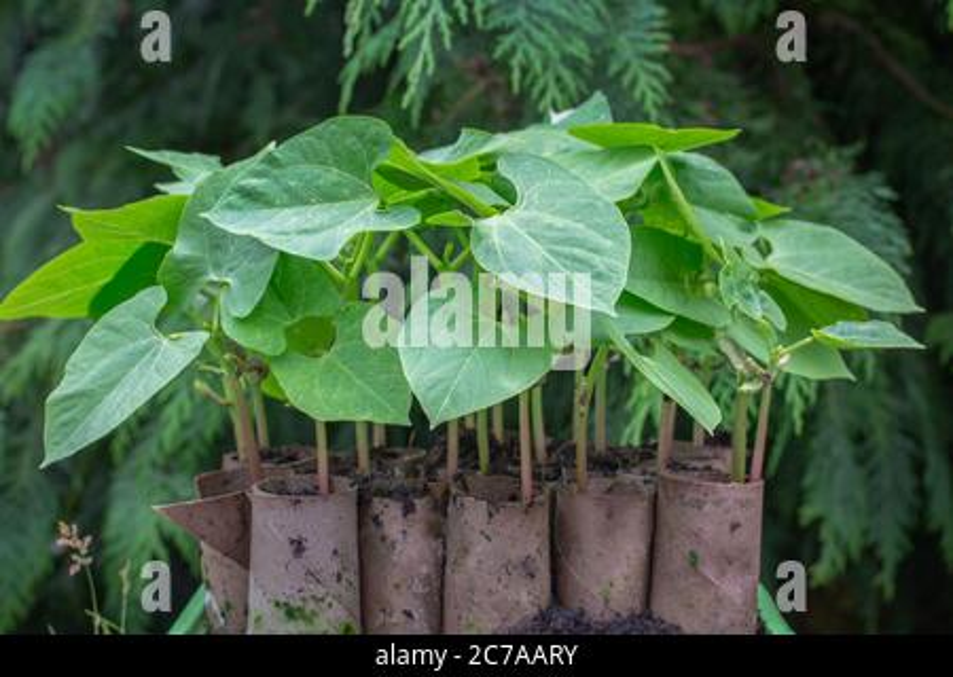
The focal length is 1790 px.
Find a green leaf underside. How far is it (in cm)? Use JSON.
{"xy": [314, 191], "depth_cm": 65.9}
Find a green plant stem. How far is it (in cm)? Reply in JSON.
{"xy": [585, 417], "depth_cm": 70.0}
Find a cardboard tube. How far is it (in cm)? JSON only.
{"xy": [706, 553], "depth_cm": 69.8}
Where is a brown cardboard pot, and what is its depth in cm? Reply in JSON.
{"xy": [219, 544], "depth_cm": 71.8}
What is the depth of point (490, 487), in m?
0.717
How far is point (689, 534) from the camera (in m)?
0.698
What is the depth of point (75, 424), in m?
0.636
